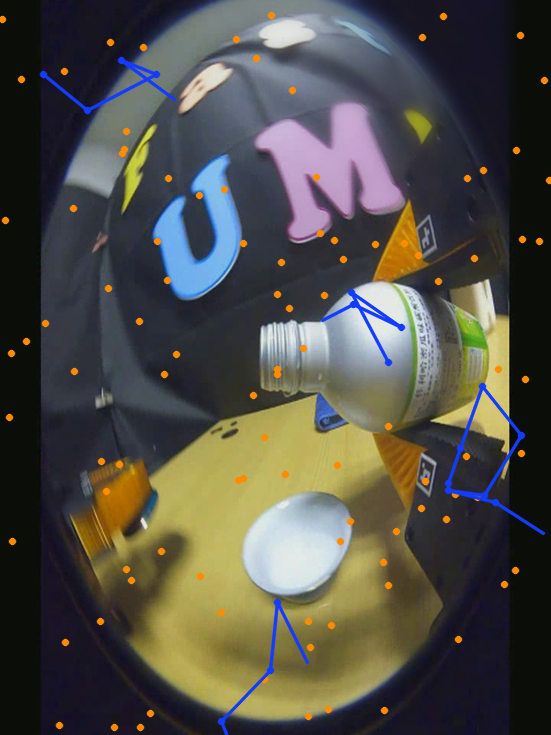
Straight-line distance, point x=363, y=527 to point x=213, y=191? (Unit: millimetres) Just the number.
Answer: 691
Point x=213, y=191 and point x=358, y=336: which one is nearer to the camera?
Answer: point x=358, y=336
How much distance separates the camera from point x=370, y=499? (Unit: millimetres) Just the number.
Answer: 200
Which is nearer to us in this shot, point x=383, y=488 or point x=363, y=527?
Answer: point x=363, y=527
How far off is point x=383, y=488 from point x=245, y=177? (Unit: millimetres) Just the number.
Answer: 666
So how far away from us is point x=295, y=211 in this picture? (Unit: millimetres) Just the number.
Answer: 454
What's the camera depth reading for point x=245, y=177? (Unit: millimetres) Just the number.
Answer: 448
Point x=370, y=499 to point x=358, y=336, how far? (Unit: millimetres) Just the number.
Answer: 202
